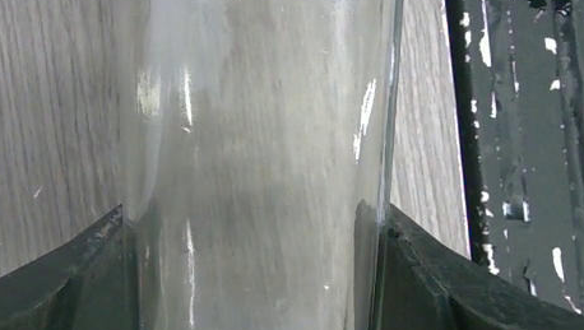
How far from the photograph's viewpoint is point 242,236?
0.195m

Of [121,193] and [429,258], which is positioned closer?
[429,258]

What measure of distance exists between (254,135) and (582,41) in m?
0.141

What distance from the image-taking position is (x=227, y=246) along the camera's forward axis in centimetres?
19.4

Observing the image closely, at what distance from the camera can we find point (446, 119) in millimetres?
218

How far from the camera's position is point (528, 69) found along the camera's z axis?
224mm

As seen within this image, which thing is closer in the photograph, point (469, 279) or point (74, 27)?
point (469, 279)

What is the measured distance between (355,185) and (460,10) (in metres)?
0.081

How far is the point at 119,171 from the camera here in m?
0.192

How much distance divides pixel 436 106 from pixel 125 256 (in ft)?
0.457

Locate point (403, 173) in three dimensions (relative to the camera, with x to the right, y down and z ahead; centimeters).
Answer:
(4.3, 0.3, 21.5)

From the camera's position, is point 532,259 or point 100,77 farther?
point 532,259

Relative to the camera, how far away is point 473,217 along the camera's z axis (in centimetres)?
22.2

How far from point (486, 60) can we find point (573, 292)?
0.333 feet

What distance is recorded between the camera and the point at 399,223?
4.89 inches

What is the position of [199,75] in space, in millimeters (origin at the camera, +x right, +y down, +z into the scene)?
(-32, -31, 188)

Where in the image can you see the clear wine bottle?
(258, 68)

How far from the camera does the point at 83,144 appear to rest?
0.189 meters
